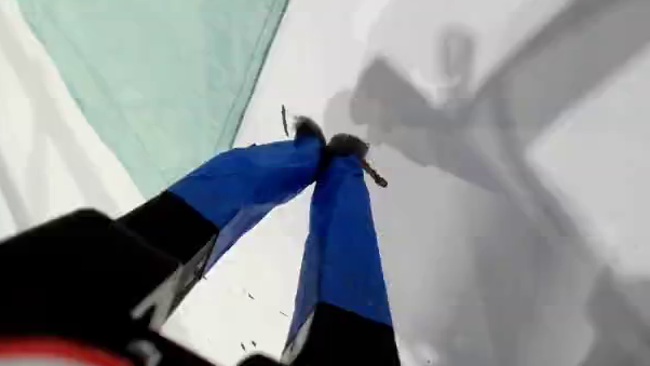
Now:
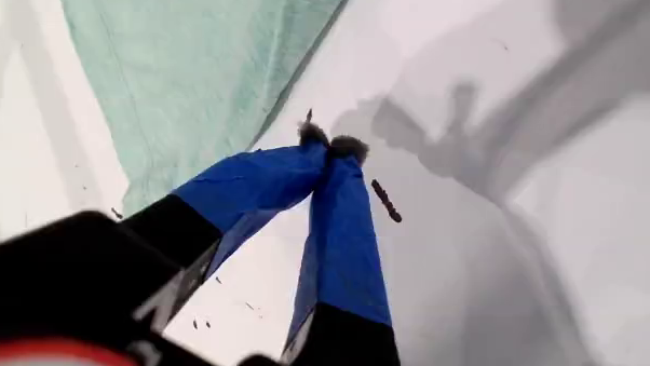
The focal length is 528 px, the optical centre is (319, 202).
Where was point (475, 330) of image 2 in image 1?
[484, 270]
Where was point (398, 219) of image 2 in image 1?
[384, 184]
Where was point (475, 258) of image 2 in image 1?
[461, 194]
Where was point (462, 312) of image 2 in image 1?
[466, 255]
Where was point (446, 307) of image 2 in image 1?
[450, 255]
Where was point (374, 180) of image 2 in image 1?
hidden
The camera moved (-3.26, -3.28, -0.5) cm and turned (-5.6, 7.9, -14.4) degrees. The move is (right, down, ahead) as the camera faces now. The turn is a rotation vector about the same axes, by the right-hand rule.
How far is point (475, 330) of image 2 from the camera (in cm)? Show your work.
Match in image 1: (484, 270)
Lens distortion: small
With the camera's turn undone = (484, 270) rotated by (5.6, -7.9, 14.4) degrees = (392, 246)
Shift in y = 246 − 330 = -84 px
Pixels from centre = 246 − 202 = 44 px
Depth = (focal length × move down − pixels from centre × move ahead) ÷ shift = (528 × (-3.28) − 44 × (-0.5)) ÷ (-84) = (-1731.84 − (-22)) ÷ (-84) = -1709.84 ÷ (-84) = 20.4 cm
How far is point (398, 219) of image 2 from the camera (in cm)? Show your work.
Match in image 1: (384, 184)
Lens distortion: small
With the camera's turn undone = (384, 184) rotated by (5.6, -7.9, 14.4) degrees = (321, 140)
Shift in y = 140 − 219 = -79 px
Pixels from centre = 140 − 202 = -62 px
Depth = (focal length × move down − pixels from centre × move ahead) ÷ shift = (528 × (-3.28) − (-62) × (-0.5)) ÷ (-79) = (-1731.84 − 31) ÷ (-79) = -1762.84 ÷ (-79) = 22.3 cm
